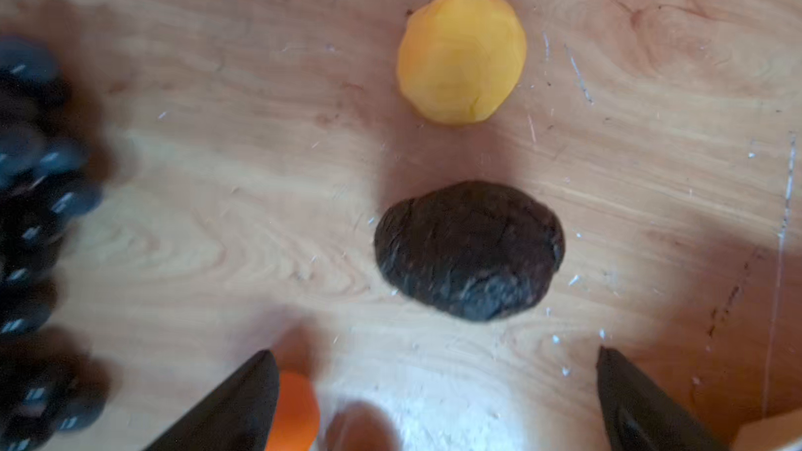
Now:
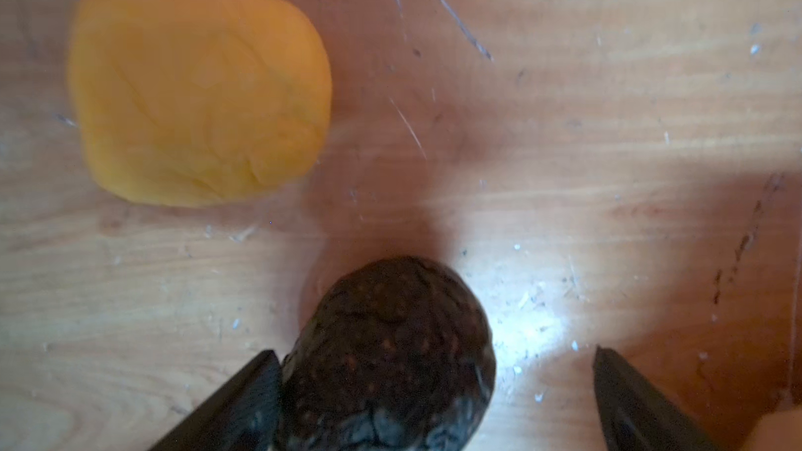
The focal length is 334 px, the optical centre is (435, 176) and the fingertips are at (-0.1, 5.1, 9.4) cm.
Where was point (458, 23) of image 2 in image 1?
[578, 76]
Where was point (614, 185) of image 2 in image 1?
[652, 213]
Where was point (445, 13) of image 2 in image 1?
[572, 67]
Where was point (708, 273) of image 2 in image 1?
[707, 307]
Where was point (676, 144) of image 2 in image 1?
[696, 200]
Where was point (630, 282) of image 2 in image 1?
[650, 293]
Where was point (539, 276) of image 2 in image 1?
[588, 264]
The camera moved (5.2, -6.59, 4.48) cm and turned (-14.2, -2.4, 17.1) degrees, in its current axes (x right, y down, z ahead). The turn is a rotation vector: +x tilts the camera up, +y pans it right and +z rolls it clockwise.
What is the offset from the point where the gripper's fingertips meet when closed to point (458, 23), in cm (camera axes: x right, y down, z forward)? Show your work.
Same point in image 1: (578, 76)
Lens distortion: small
Without the rotation = (578, 76) rotated by (14.2, 2.4, -17.1) degrees = (560, -74)
Parallax in x = 560 - 458 = 102 px
Pixels from centre = 560 - 435 = 125 px
Depth = (focal length × move right - pixels from centre × move ahead) / parallax = (334 × 5.2 - 125 × 4.48) / 102 = (1736.8 - 560) / 102 = 1176.8 / 102 = 11.5 cm
Right of the camera ≈ 0.8 cm
Down from the camera ≈ -5.0 cm
From the fingertips = (right, down, depth) - fingertips = (0.8, -5.0, 11.5) - (-0.1, 5.1, 9.4) = (0.9, -10.1, 2.1) cm
Between the fingers? no
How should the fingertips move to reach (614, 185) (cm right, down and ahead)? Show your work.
Same point in image 1: (652, 213)
Lens distortion: small
Without the rotation = (652, 213) rotated by (14.2, 2.4, -17.1) degrees = (668, 59)
Parallax in y = 59 - 185 = -126 px
Pixels from centre = 59 - 176 = -117 px
Depth = (focal length × move down - pixels from centre × move ahead) / parallax = (334 × (-6.59) - (-117) × 4.48) / (-126) = (-2201.06 - (-524.16)) / (-126) = -1676.9 / (-126) = 13.3 cm
Right of the camera = (x - centre x) × depth / focal length = (614 - 435) × 13.3 / 334 = 7.1 cm
Down from the camera = (y - centre y) × depth / focal length = (185 - 176) × 13.3 / 334 = 0.4 cm
From the fingertips = (right, down, depth) - fingertips = (7.1, 0.4, 13.3) - (-0.1, 5.1, 9.4) = (7.2, -4.7, 3.9) cm
Between the fingers? no
